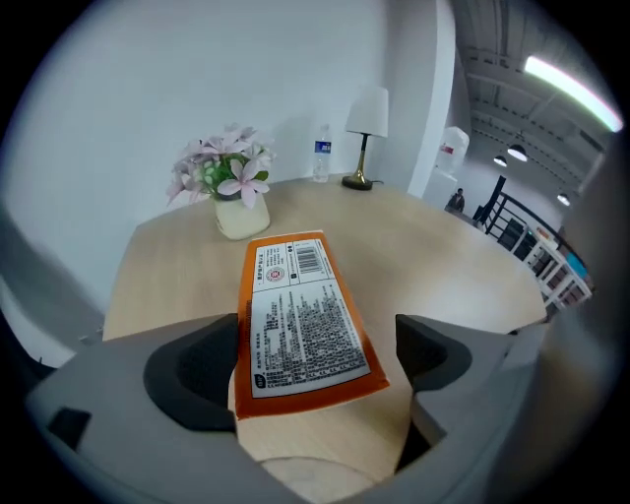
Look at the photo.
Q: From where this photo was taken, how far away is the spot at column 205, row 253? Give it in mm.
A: 222 mm.
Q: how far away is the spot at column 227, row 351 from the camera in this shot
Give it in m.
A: 0.060 m.
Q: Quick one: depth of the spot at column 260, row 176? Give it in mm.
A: 216 mm.
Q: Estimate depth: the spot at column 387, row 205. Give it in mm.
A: 448 mm.
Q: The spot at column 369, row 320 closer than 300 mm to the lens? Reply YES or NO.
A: YES.
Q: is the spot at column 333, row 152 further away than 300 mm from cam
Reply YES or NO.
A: YES.
